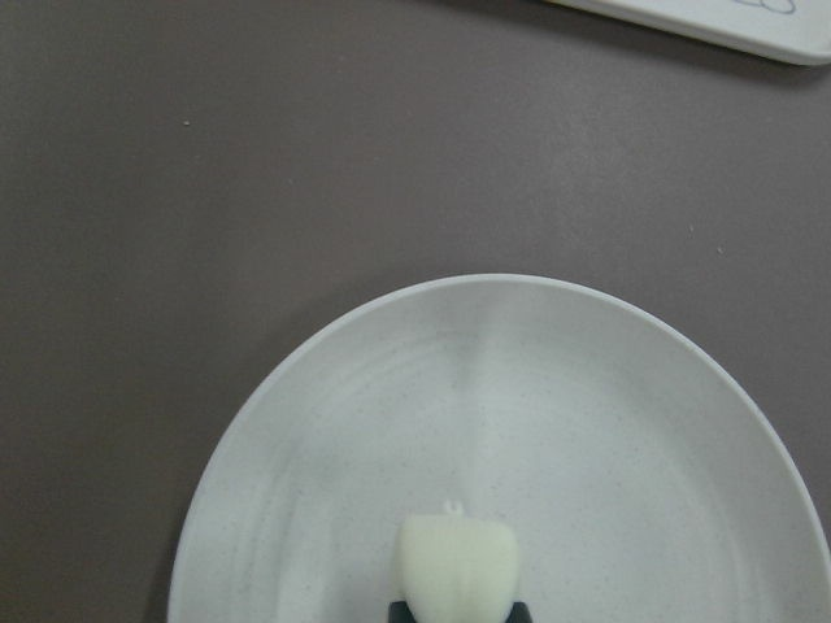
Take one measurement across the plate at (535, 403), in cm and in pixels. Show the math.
Real size ≈ 17.8 cm
Opposite edges: (216, 449), (784, 449)
Apparent size = 784 − 216 = 568 px
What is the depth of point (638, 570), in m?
0.202
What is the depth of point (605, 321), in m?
0.207
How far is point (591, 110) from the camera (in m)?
0.263
